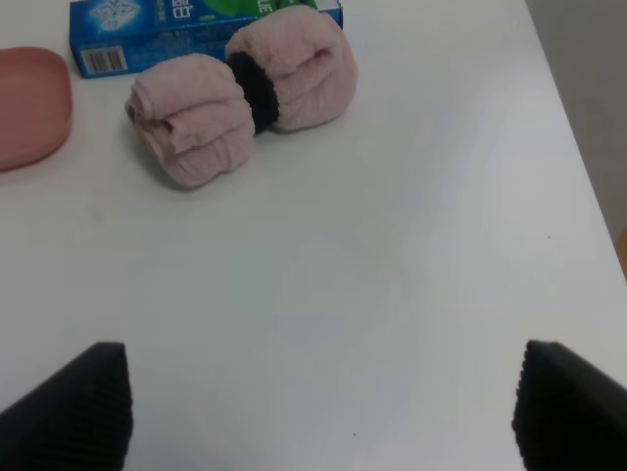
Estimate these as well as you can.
camera depth of the pink towel roll at (241, 97) (metres) = 0.444
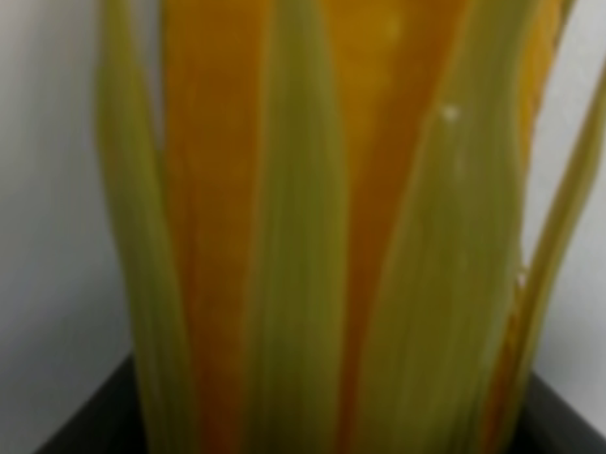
camera depth of pixel (54, 232) (metres) = 0.117
